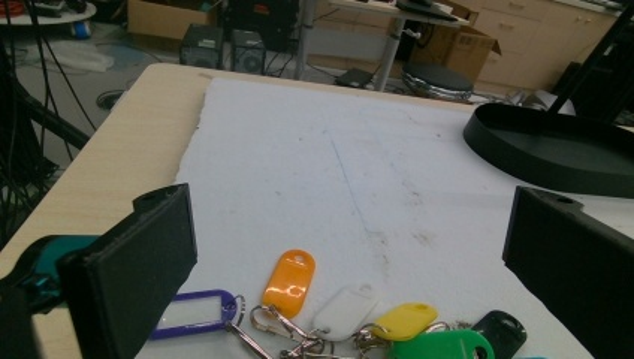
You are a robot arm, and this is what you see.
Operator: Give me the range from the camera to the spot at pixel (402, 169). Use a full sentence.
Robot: From the lens, the spot at pixel (402, 169) is about 31.4 cm away.
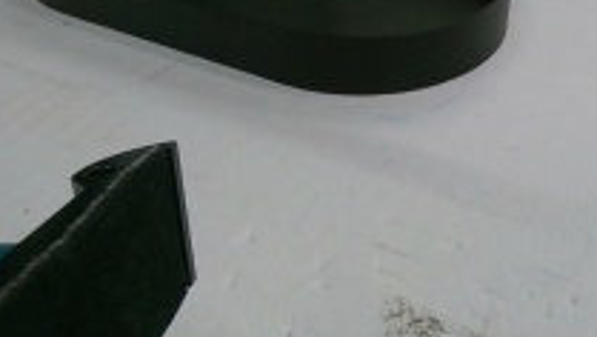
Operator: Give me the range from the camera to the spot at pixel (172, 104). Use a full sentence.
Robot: From the lens, the spot at pixel (172, 104) is about 28.3 cm away.
